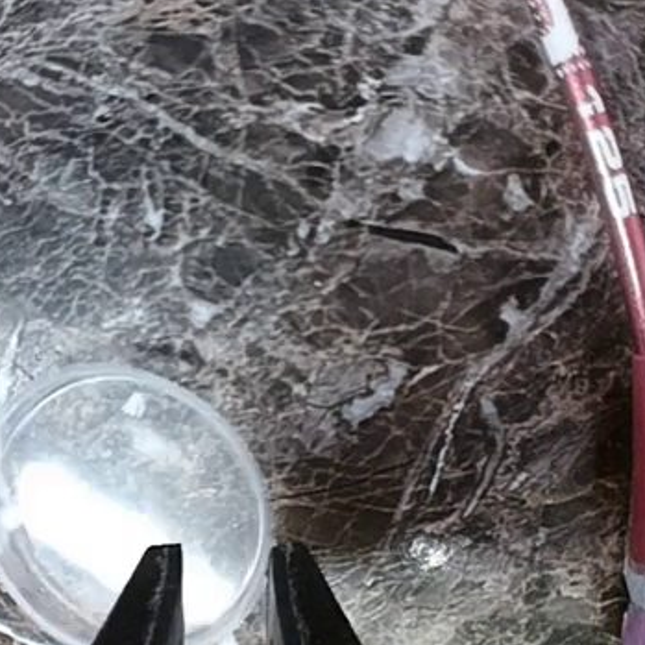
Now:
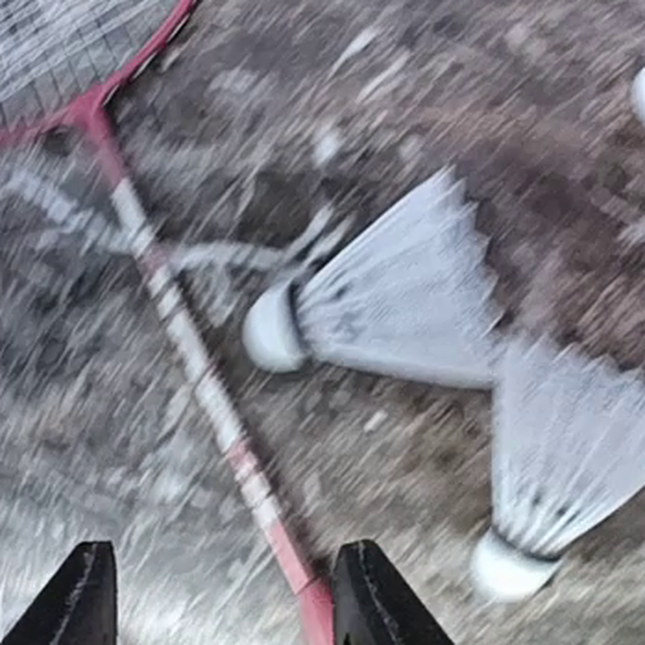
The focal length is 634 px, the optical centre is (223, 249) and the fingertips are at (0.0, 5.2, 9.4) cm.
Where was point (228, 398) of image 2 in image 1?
out of view
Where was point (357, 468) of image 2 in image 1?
out of view
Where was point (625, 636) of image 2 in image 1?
out of view
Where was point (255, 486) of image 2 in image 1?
[599, 146]
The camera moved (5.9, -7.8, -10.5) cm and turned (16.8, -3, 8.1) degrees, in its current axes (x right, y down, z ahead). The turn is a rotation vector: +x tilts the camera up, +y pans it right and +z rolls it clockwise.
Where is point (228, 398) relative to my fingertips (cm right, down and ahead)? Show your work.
Same point in image 1: out of view, so can't triangulate
Depth ≈ 21.2 cm
Right of the camera = (x - centre x) * depth / focal length = (228 - 223) * 21.2 / 634 = 0.2 cm
Down from the camera = (y - centre y) * depth / focal length = (398 - 249) * 21.2 / 634 = 5.0 cm
From the fingertips = (right, down, depth) - fingertips = (0.2, 5.0, 21.2) - (0.0, 5.2, 9.4) = (0.2, -0.2, 11.8) cm
Between the fingers? no
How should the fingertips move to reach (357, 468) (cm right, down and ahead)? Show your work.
Same point in image 1: out of view, so can't triangulate
Depth ≈ 20.3 cm
Right of the camera ≈ 4.6 cm
Down from the camera ≈ 7.4 cm
From the fingertips = (right, down, depth) - fingertips = (4.6, 7.4, 20.3) - (0.0, 5.2, 9.4) = (4.6, 2.2, 10.9) cm
Between the fingers? no
